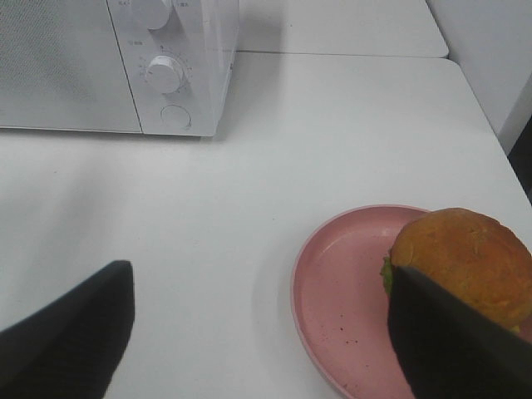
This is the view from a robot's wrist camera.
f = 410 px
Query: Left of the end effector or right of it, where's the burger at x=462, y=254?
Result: Right, that's it.
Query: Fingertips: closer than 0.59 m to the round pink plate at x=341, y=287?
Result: yes
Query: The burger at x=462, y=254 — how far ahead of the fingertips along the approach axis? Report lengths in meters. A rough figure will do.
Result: Roughly 0.15 m ahead of the tips.
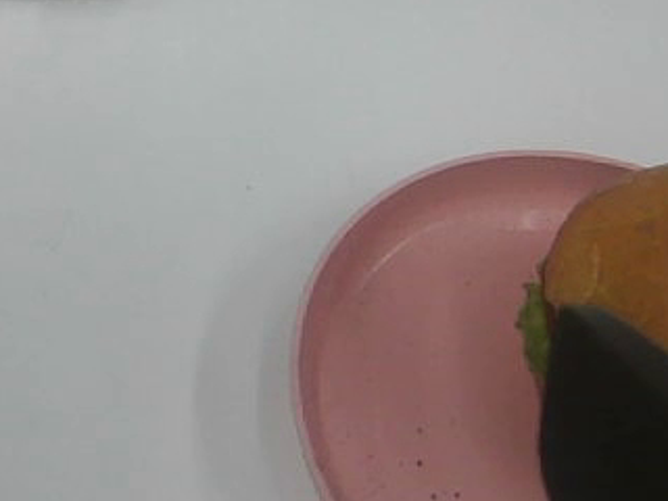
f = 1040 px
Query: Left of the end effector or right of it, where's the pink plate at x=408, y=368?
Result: Right, that's it.
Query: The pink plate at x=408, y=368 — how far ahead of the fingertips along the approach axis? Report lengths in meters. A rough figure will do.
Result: Roughly 0.22 m ahead of the tips.
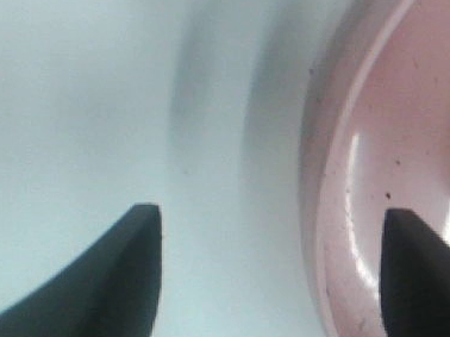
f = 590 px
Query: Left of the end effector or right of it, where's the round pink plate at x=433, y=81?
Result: Right, that's it.
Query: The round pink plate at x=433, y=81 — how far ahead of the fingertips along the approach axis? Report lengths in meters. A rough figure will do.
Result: Roughly 0.08 m ahead of the tips.
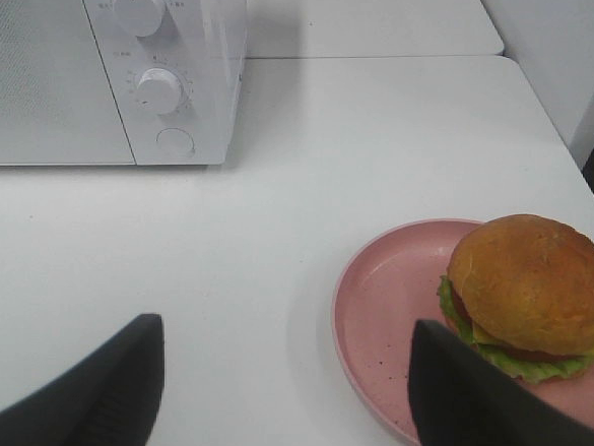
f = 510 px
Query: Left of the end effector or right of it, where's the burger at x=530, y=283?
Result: Right, that's it.
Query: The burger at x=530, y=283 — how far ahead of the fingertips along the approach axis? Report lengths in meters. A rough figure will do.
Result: Roughly 0.18 m ahead of the tips.
